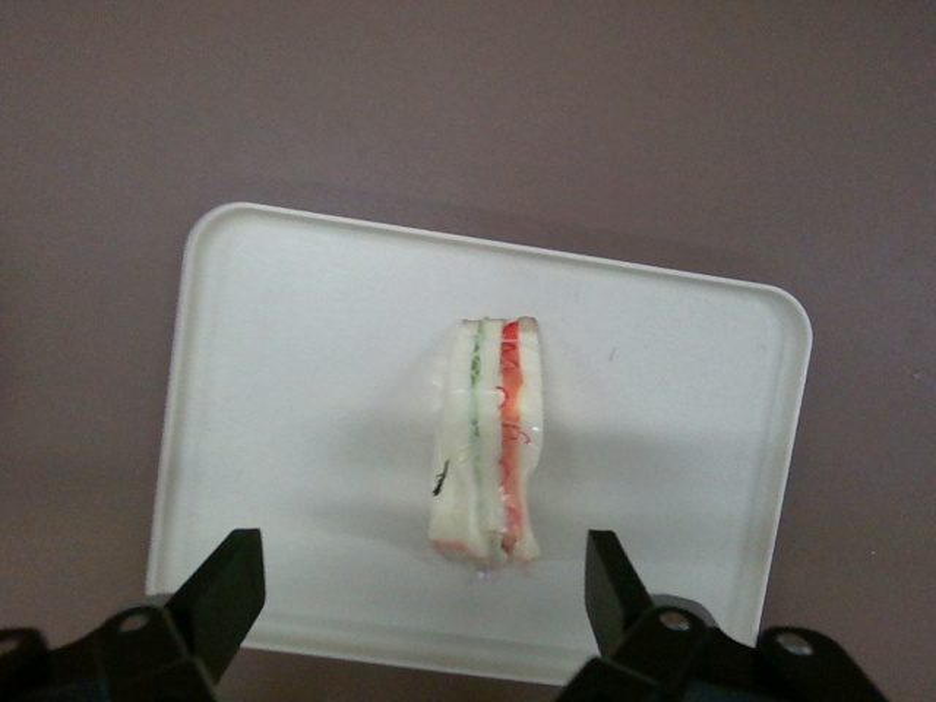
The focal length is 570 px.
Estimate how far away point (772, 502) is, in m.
0.36
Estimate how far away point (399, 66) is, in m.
0.34
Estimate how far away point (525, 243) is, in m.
0.35
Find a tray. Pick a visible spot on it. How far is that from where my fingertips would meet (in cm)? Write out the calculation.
Where the fingertips would meet: at (429, 540), depth ≈ 16.3 cm
Tray: at (293, 366), depth ≈ 34.4 cm
Forward = object depth - fingertip depth = 34.4 - 16.3 = 18.1 cm
Right of the fingertips ≈ -9.6 cm
Down from the fingertips ≈ -4.8 cm
Distance = √(forward² + right² + down²) = √(18.1² + (-9.6)² + (-4.8)²) = 21.0 cm
